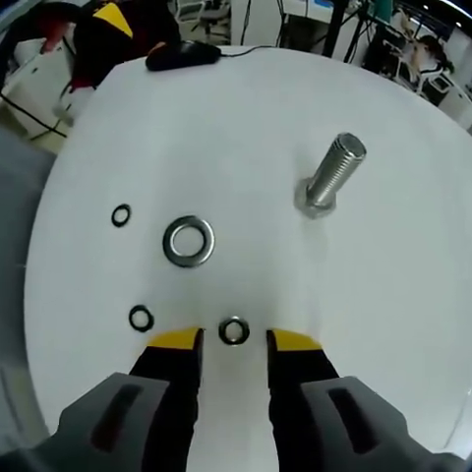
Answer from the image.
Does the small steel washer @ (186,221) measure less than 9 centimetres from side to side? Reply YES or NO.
YES

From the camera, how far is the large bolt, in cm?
12.7

